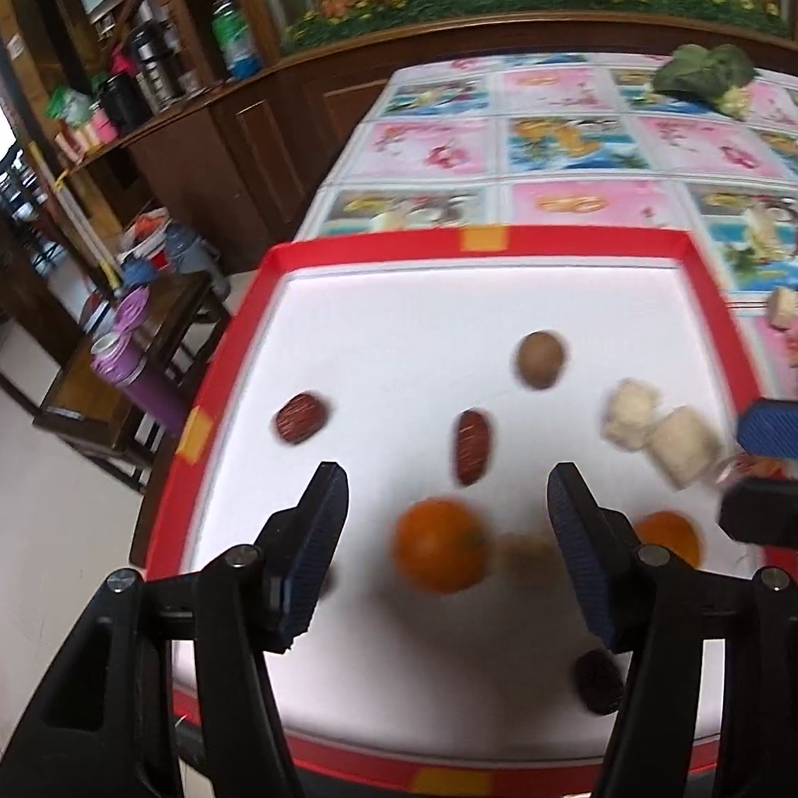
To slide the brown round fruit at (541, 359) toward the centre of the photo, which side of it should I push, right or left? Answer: right
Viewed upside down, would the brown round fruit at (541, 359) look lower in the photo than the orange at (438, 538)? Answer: yes
